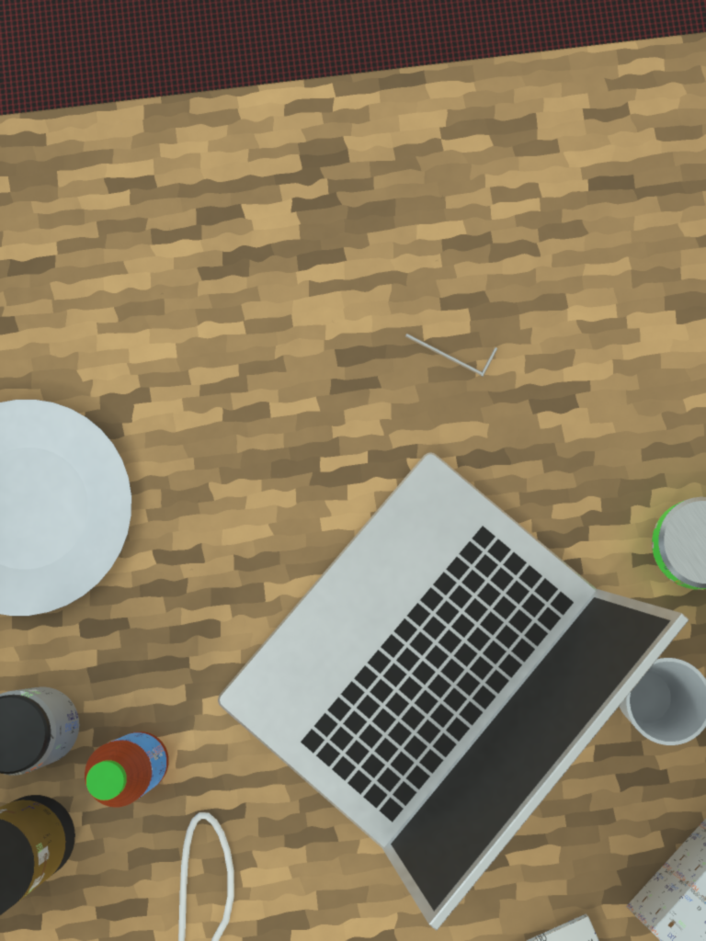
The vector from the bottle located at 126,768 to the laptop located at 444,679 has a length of 30.8 cm.
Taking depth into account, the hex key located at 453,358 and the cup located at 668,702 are 38.2 cm apart.
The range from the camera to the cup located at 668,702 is 117.4 cm.
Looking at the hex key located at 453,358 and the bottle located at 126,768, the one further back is the hex key.
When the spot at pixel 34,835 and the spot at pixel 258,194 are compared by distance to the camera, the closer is the spot at pixel 34,835.
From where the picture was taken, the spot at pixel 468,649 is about 117.2 cm away.
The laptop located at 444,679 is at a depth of 116.8 cm.
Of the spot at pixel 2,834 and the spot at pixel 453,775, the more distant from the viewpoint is the spot at pixel 453,775.
